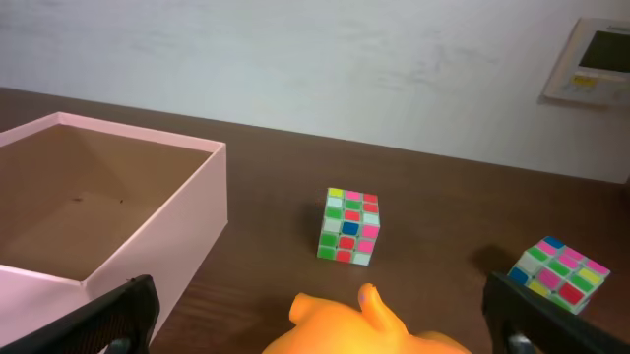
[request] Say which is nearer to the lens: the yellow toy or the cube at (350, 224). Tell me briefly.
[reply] The yellow toy, it seems.
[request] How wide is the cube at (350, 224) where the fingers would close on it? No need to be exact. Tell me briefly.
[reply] About 55 millimetres.
